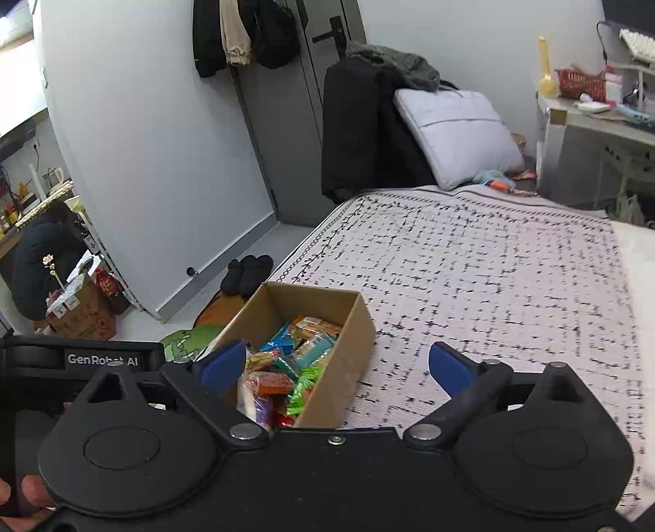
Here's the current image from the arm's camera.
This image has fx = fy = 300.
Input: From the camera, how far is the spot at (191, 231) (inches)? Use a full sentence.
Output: The spot at (191, 231) sits 55.4 in from the camera.
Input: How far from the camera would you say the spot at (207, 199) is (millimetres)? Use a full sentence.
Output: The distance from the camera to the spot at (207, 199) is 1457 mm.
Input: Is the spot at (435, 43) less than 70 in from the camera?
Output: Yes.
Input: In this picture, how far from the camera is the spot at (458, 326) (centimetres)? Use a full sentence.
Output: Looking through the camera, the spot at (458, 326) is about 40.3 cm away.
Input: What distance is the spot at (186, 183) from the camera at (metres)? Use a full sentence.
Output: The distance between the lens and the spot at (186, 183) is 1.334 m.
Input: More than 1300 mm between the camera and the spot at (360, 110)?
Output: No.
